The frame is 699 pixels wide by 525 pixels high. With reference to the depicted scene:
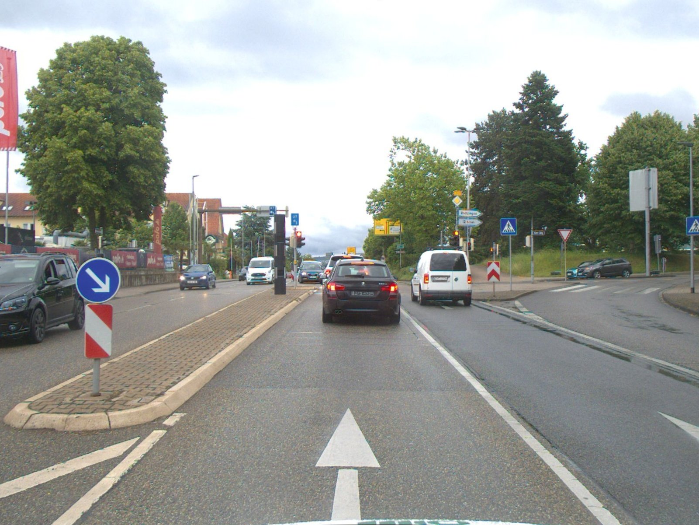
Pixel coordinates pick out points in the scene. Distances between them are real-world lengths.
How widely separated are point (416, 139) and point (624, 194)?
20.7 metres

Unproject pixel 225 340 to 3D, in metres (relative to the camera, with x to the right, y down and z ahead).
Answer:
(-2.04, 1.22, 11.68)

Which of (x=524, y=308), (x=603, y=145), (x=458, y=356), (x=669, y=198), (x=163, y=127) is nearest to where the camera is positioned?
(x=458, y=356)

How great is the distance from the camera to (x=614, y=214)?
220ft

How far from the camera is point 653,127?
69.2 m

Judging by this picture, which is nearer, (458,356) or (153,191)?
(458,356)

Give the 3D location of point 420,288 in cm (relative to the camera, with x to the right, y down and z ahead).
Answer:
(246, 84, 2441)

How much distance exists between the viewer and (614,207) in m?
66.9

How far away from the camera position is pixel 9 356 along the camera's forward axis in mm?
11415

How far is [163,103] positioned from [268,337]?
4913cm

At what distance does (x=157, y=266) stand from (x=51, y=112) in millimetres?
13356

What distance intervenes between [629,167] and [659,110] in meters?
8.45

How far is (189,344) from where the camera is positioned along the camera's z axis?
1122 centimetres

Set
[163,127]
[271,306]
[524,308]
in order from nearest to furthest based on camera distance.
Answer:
[271,306] < [524,308] < [163,127]

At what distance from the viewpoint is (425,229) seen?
237 ft

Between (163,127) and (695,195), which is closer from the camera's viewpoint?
(163,127)

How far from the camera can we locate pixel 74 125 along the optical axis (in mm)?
49591

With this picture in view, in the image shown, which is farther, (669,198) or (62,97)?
(669,198)

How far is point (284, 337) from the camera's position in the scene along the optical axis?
1356 centimetres

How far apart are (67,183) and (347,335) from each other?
41.3m

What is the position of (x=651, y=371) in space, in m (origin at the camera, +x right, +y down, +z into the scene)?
(4.27, 1.47, 9.83)

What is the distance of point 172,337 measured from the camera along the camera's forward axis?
12313mm

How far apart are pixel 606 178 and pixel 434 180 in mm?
16731
